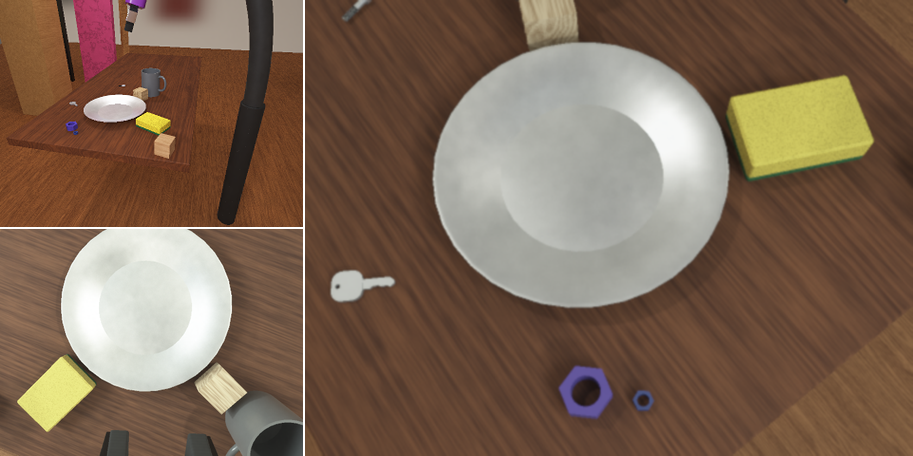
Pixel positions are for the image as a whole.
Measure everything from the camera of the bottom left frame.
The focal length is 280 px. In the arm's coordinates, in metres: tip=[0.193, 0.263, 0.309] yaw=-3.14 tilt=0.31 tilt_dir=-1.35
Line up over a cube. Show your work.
Cube: at (219, 388)
Where the gripper would land: (158, 352)
Offset right in the image ≈ 0.081 m
Offset up in the image ≈ -0.038 m
Image right, in the arm's axes = (cos(yaw), sin(yaw)) = (cos(-3.14), sin(-3.14)) = (-1.000, -0.002)
Image up, in the arm's axes = (-sin(yaw), cos(yaw)) = (0.002, -1.000)
Move = offset right · image right + offset up · image up = 0.081 · (-1.000, -0.002) + (-0.038) · (0.002, -1.000) = (-0.081, 0.038) m
Goal = tip + move = (0.193, 0.263) + (-0.081, 0.038) = (0.112, 0.301) m
Length of the move = √((-0.081)² + 0.038²) = 0.089 m
Lined up already (within 0.02 m)? 0.089 ≥ 0.02, so no
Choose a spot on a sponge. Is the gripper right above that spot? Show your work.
Sponge: at (57, 392)
Where the gripper would land: (158, 352)
Offset right in the image ≈ -0.139 m
Offset up in the image ≈ -0.062 m
Image right, in the arm's axes = (cos(yaw), sin(yaw)) = (cos(-3.14), sin(-3.14)) = (-1.000, -0.002)
Image up, in the arm's axes = (-sin(yaw), cos(yaw)) = (0.002, -1.000)
Move = offset right · image right + offset up · image up = -0.139 · (-1.000, -0.002) + (-0.062) · (0.002, -1.000) = (0.139, 0.062) m
Goal = tip + move = (0.193, 0.263) + (0.139, 0.062) = (0.332, 0.325) m
Length of the move = √(0.139² + 0.062²) = 0.152 m
Lined up (within 0.02 m)? 0.152 ≥ 0.02, so no
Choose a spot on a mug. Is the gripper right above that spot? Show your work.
Mug: at (275, 439)
Where the gripper would land: (158, 352)
Offset right in the image ≈ 0.171 m
Offset up in the image ≈ -0.116 m
Image right, in the arm's axes = (cos(yaw), sin(yaw)) = (cos(-3.14), sin(-3.14)) = (-1.000, -0.002)
Image up, in the arm's axes = (-sin(yaw), cos(yaw)) = (0.002, -1.000)
Move = offset right · image right + offset up · image up = 0.171 · (-1.000, -0.002) + (-0.116) · (0.002, -1.000) = (-0.171, 0.116) m
Goal = tip + move = (0.193, 0.263) + (-0.171, 0.116) = (0.022, 0.379) m
Length of the move = √((-0.171)² + 0.116²) = 0.207 m
Lined up (within 0.02 m)? 0.207 ≥ 0.02, so no
